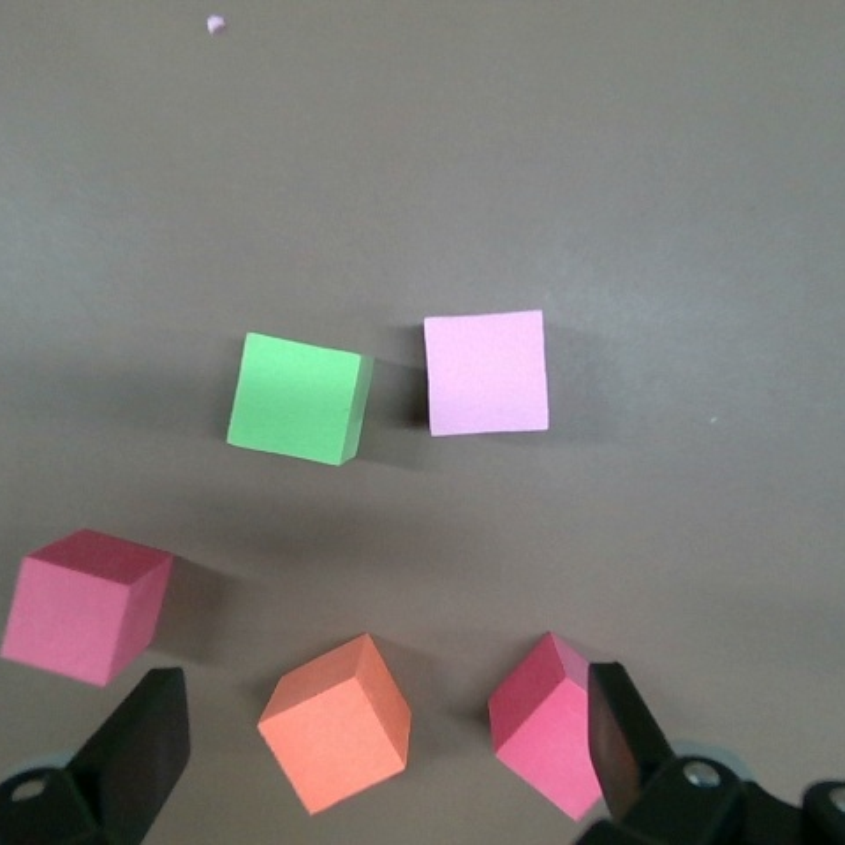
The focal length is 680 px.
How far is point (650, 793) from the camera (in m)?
0.101
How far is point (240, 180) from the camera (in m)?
0.398
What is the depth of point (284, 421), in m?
0.344
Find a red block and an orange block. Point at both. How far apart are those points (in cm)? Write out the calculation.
Red block: at (555, 726), depth ≈ 35.5 cm
Orange block: at (337, 722), depth ≈ 36.4 cm
Gap in the image plane ≈ 11.5 cm
Depth gap = 36.4 - 35.5 = 0.9 cm
Straight-line distance = √(gap in the image plane² + depth gap²) = √(11.5² + 0.9²) = 11.5 cm
